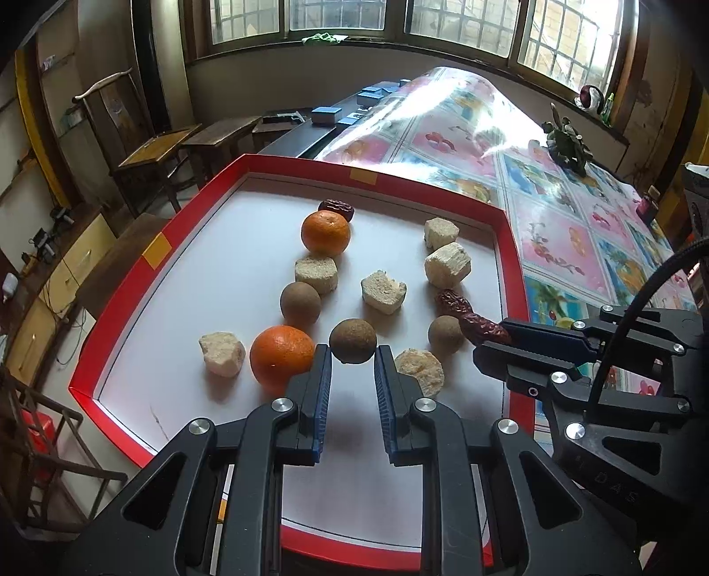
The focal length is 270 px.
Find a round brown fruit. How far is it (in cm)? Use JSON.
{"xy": [353, 339], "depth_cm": 11.7}
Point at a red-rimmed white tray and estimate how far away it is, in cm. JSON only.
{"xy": [217, 269], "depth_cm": 18.5}
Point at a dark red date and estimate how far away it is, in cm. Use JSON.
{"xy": [476, 328], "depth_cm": 12.8}
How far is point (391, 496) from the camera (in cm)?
10.7
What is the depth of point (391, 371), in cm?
9.8
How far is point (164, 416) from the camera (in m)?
0.12
